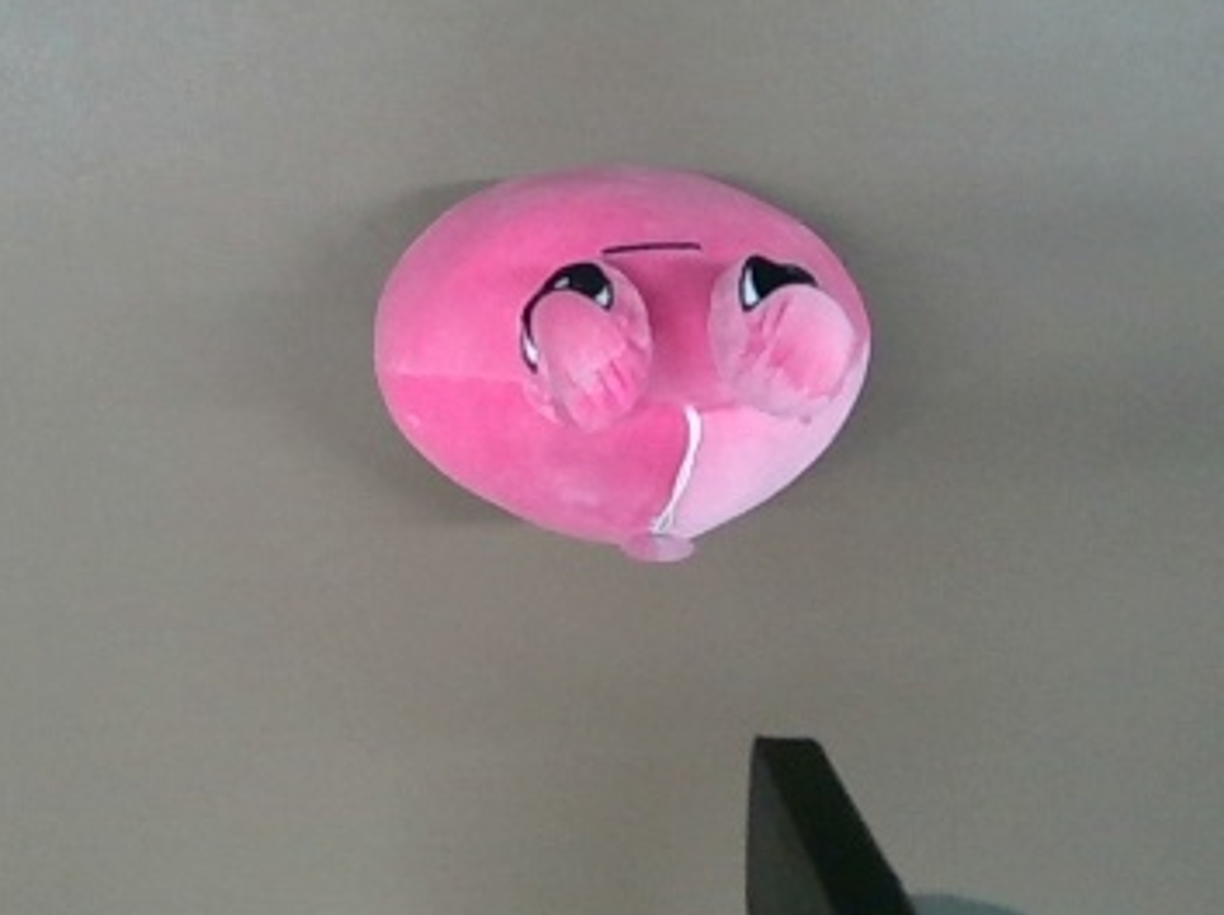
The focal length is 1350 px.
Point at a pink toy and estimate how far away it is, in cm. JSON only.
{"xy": [622, 348], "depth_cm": 42.4}
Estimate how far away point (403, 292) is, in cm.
52.7
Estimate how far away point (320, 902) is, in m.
0.656
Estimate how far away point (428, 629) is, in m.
0.634
